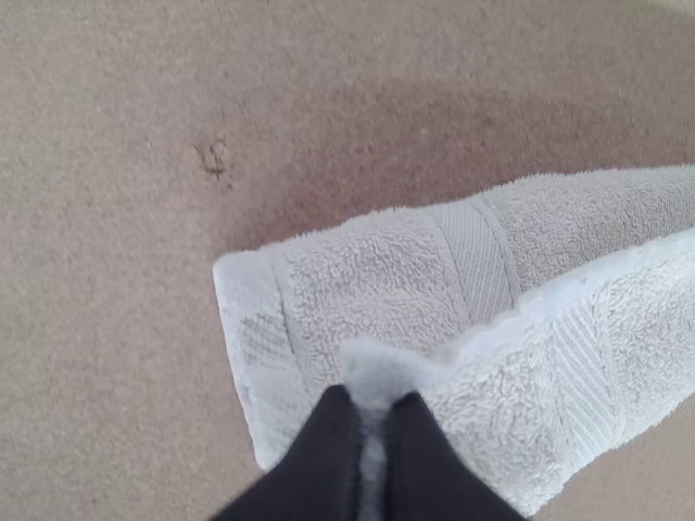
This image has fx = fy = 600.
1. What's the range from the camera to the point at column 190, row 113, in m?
Roughly 0.198 meters from the viewpoint.
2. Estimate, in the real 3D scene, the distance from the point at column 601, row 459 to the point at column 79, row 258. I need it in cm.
roughly 23.4 centimeters
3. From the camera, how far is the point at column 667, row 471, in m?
It's roughly 0.256 meters from the lens.
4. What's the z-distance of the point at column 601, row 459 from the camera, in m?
Roughly 0.244 meters from the viewpoint.
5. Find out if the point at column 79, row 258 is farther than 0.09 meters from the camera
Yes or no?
Yes
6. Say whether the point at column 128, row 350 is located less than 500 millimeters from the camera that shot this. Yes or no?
Yes
